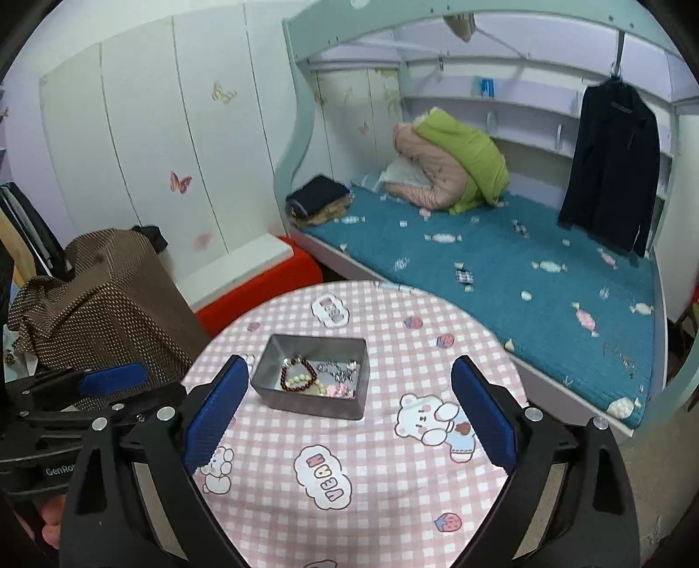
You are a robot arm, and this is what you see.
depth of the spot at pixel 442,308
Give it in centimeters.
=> The spot at pixel 442,308 is at a depth of 46.1 centimeters.
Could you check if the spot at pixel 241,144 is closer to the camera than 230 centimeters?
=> yes
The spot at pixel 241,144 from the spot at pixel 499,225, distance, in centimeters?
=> In the real scene, the spot at pixel 241,144 and the spot at pixel 499,225 are separated by 139.2 centimeters, point to point.
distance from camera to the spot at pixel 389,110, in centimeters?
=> The spot at pixel 389,110 lies at roughly 166.8 centimeters from the camera.
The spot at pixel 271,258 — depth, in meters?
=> The spot at pixel 271,258 appears at a camera distance of 1.292 meters.
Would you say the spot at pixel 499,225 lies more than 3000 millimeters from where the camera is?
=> no
